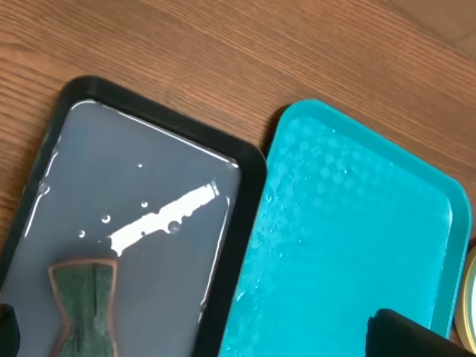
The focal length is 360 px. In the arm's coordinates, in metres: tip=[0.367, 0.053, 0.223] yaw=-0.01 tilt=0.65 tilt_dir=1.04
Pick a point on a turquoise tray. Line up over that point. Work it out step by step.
Turquoise tray: pixel (356, 251)
Spot straight below the gripper: (101, 261)
Offset right in the picture: about 0.280 m
Offset up in the picture: about 0.004 m
Picture right, in the arm's axes = (cos(yaw), sin(yaw)) = (cos(-0.01), sin(-0.01)) = (1.000, -0.010)
Picture up, in the arm's axes = (-sin(yaw), cos(yaw)) = (0.010, 1.000)
Move = offset right * picture right + offset up * picture up = 0.280 * (1.000, -0.010) + 0.004 * (0.010, 1.000) = (0.280, 0.001) m
New position = tip + move = (0.367, 0.053) + (0.280, 0.001) = (0.647, 0.054) m
Distance to move = sqrt(0.280^2 + 0.001^2) = 0.280 m
Lined up to begin with (within 0.02 m)? 0.280 >= 0.02, so no
